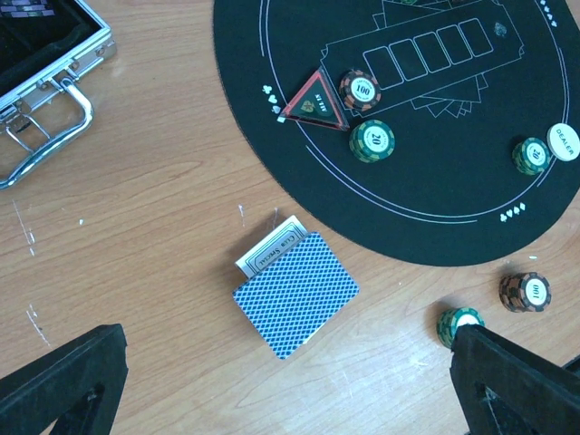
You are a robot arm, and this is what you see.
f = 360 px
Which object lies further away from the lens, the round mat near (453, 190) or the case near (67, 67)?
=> round mat
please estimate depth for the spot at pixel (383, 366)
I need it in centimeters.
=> 32.6
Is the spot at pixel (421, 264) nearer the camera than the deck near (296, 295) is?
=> No.
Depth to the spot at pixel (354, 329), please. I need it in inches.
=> 12.8
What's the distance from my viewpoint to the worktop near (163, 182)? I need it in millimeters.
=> 304
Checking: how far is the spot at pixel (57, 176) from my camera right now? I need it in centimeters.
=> 28.4
